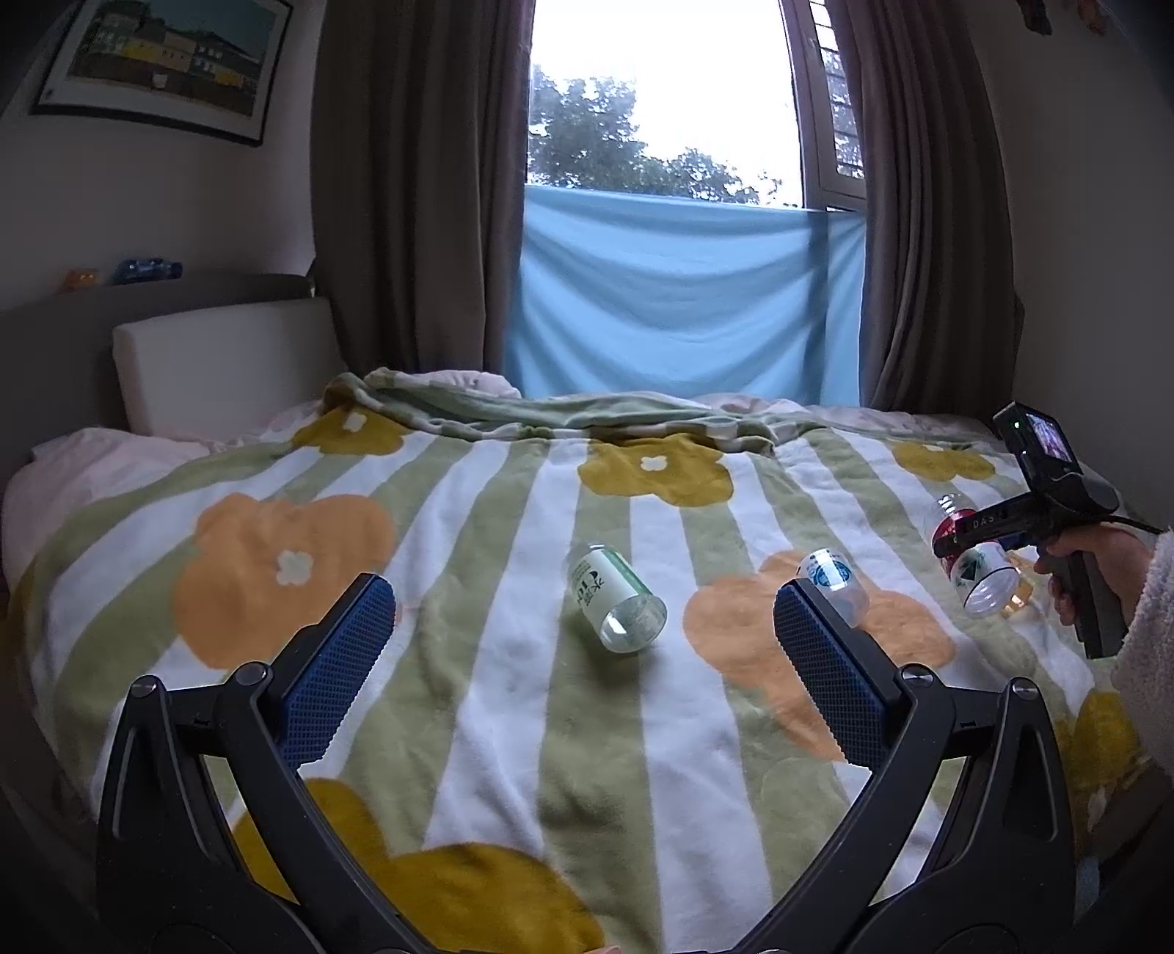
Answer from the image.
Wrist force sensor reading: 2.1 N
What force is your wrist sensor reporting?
My wrist sensor is reporting a force of 2.1 N.
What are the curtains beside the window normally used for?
Blocking light and giving privacy.
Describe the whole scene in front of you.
You are facing a bed covered with a striped, flower-patterned blanket, with a few clear plastic bottles or containers lying on it. Behind the bed is a window with dark curtains and a light blue cloth across its lower part. On the right, a person's hand holds a black handheld device with a small screen.
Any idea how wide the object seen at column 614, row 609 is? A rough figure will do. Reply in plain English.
My estimate is 59 millimetres.
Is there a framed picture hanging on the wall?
Yes, a framed picture hangs on the wall at the upper left.
